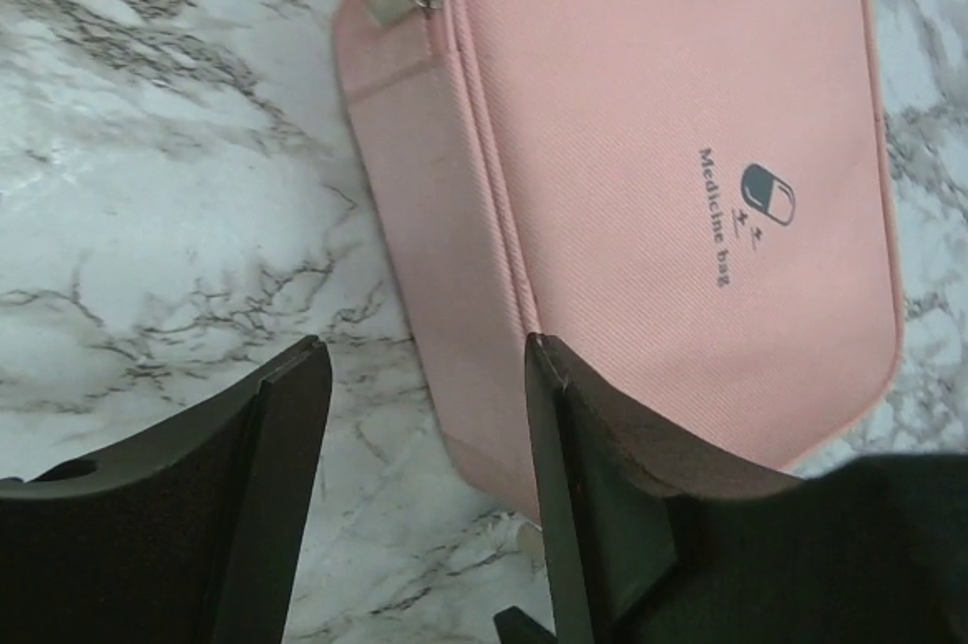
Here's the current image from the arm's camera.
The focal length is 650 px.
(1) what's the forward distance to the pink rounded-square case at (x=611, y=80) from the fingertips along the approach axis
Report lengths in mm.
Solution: About 101 mm
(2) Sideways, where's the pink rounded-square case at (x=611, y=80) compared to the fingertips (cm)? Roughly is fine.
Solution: Right: 6 cm
